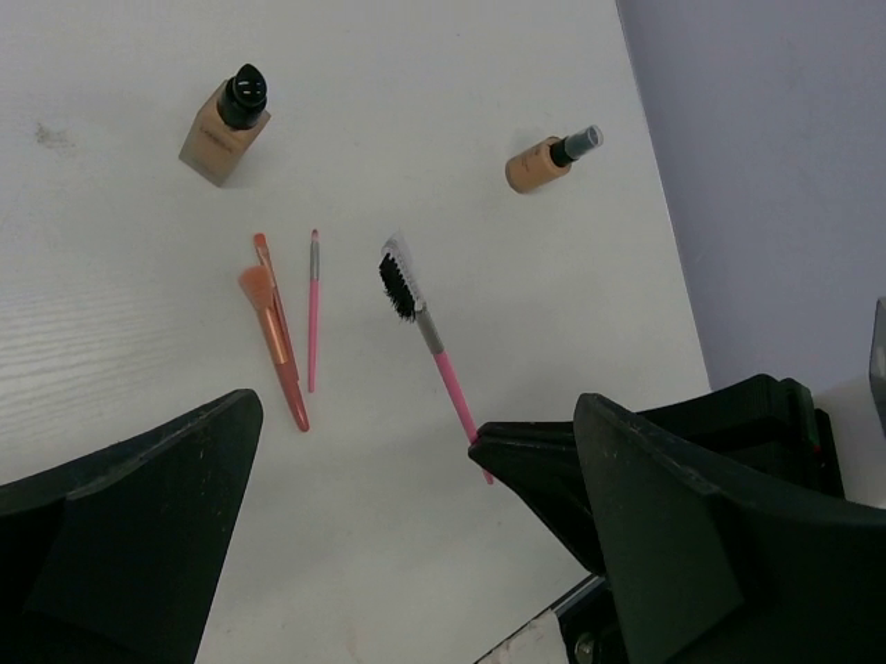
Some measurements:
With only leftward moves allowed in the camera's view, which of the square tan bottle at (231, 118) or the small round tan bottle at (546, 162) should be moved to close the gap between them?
The small round tan bottle.
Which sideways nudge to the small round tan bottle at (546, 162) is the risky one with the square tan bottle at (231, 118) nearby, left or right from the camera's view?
Left.
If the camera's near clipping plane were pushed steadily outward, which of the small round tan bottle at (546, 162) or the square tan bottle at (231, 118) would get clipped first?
The square tan bottle.
